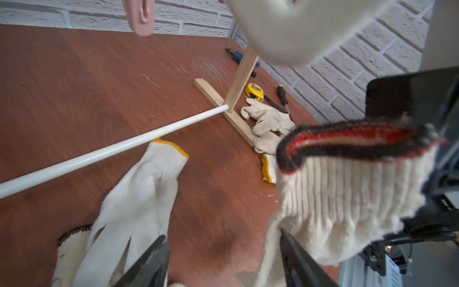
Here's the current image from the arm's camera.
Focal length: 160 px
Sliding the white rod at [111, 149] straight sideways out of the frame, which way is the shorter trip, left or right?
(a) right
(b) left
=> b
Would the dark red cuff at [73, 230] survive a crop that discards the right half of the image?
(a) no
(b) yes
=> b
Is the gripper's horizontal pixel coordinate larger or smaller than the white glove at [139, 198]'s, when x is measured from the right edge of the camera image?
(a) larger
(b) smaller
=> b
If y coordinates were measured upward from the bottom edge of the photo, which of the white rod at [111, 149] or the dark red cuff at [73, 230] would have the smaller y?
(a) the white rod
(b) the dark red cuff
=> b
